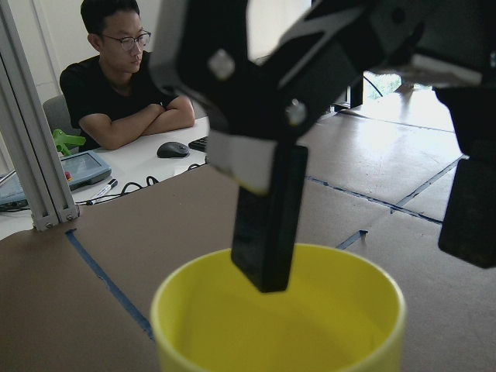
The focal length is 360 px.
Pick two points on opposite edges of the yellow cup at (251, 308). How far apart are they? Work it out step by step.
Physical size ≈ 6.5 cm
Edges: (152, 308), (404, 308)
Size in pixels = 404 - 152 = 252 px
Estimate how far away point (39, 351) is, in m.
0.370
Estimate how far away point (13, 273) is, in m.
0.496
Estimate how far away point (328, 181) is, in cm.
66.9
